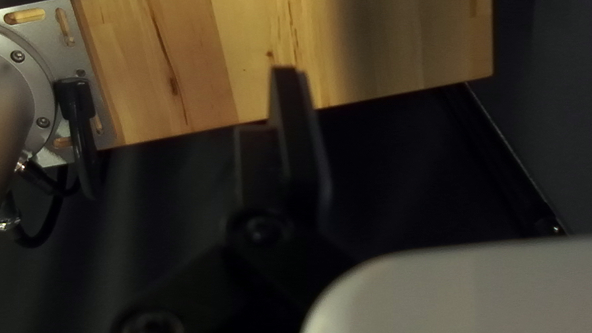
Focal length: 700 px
camera to pixel column 271, row 39 distance pls
Use millimeters. Tell me briefly. Roughly 493 mm.
camera to pixel column 390, row 287 distance pls
Use millimeters. Tell me briefly. Roughly 78 mm.
camera to pixel column 535, row 295 distance pls
Use millimeters. Tell me briefly. Roughly 77 mm.
camera to pixel column 203, row 107 distance pls
Use millimeters. Tell me briefly. Roughly 517 mm.
camera to pixel column 318, row 285 distance pls
Use millimeters. Tell me briefly. Roughly 94 mm.
camera to pixel column 252, row 209 distance pls
Use millimeters. Tell me briefly. Roughly 108 mm.
depth from camera for pixel column 287, row 197
Use millimeters. Tell me briefly. Depth: 110 mm.
What is the true 3D distance from pixel column 318, row 285 to pixel column 287, row 197? Use millimeters. Tell me briefly. ~20 mm
